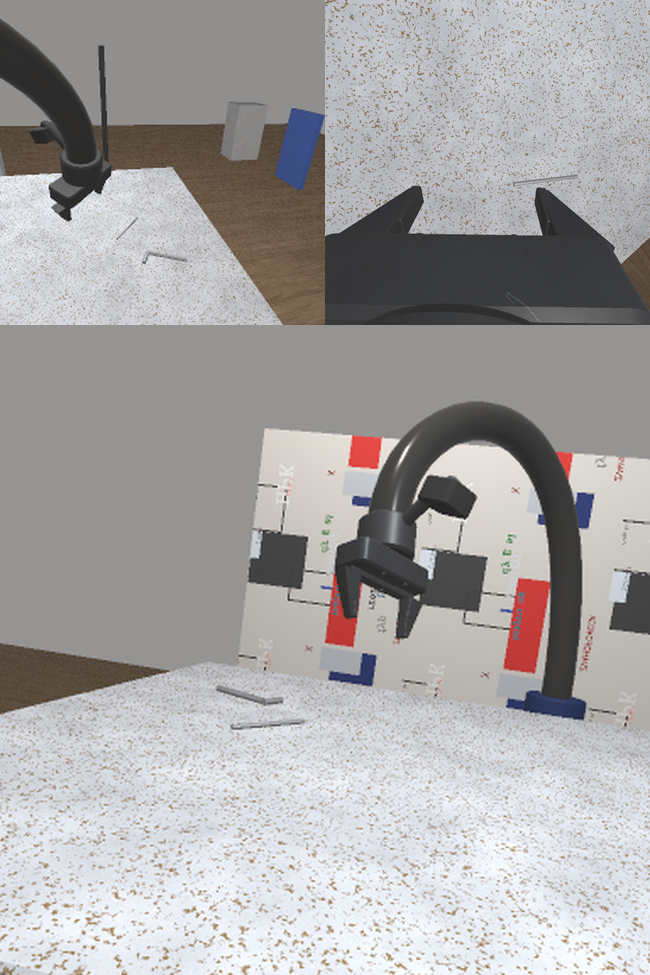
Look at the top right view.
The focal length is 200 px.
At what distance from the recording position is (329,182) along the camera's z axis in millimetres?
205

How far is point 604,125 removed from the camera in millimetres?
242

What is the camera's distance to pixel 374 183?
212 mm

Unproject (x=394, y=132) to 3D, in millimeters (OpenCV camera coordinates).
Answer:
(-94, -31, 205)

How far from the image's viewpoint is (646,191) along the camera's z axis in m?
0.28

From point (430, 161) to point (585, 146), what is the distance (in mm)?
188

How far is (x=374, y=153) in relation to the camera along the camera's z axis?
0.21 meters

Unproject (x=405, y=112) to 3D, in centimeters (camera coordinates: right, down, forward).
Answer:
(-8.2, -5.0, 20.2)

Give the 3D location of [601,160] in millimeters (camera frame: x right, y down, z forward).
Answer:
(149, -2, 252)

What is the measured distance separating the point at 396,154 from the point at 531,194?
0.16m

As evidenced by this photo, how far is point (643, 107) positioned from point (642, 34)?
8.4 centimetres

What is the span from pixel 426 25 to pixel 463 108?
0.08 m

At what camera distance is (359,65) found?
0.616ft

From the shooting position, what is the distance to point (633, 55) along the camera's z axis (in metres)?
0.23

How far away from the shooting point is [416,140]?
8.26 inches

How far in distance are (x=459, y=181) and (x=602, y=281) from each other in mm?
186

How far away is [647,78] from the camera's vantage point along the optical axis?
0.780ft

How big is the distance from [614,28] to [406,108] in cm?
24.6
